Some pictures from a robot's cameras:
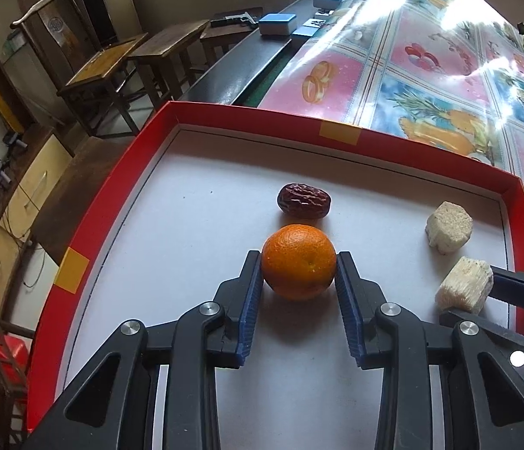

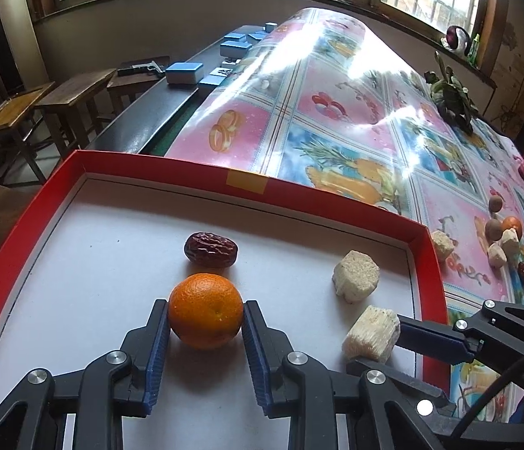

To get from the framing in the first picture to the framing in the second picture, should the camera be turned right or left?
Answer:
Right
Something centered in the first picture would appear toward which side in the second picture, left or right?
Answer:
Left
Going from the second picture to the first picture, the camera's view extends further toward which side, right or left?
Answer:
Left
